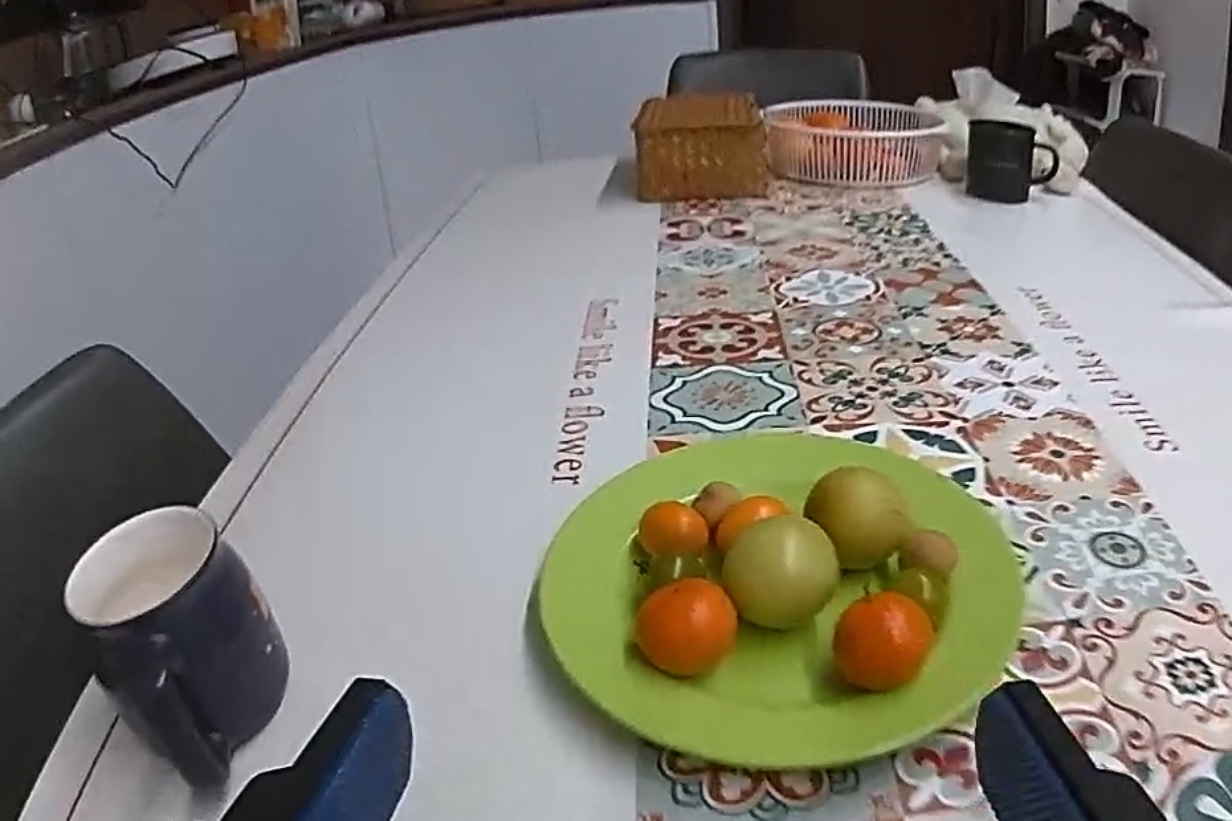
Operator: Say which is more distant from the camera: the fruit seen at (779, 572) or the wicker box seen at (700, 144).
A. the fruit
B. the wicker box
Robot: B
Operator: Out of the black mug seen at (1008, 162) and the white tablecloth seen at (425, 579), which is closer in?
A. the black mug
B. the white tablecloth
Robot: B
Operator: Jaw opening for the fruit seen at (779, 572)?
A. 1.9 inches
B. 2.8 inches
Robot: A
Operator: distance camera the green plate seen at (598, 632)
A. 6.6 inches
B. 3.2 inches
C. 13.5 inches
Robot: C
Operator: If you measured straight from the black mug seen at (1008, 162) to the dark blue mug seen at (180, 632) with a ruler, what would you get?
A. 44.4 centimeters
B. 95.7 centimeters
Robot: B
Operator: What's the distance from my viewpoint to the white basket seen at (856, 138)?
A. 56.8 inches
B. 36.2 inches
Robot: B
